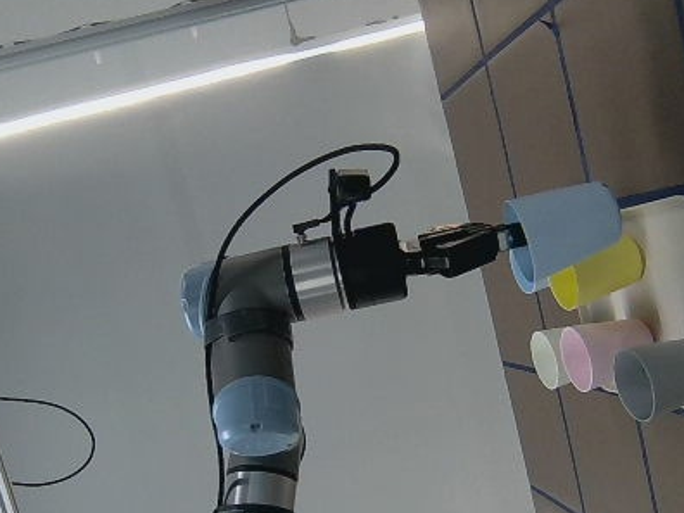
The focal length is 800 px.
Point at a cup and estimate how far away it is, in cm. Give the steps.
Pixel: (667, 375)
Opposite edges: (665, 343), (678, 406)
Apparent size = √((678 - 665)² + (406 - 343)²) = 64 px
Real size ≈ 6.2 cm
Depth = focal length × real size / apparent size = 800 × 6.2 / 64 = 77.5 cm
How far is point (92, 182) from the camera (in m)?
2.552
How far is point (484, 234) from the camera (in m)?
0.749
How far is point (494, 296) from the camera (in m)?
1.403
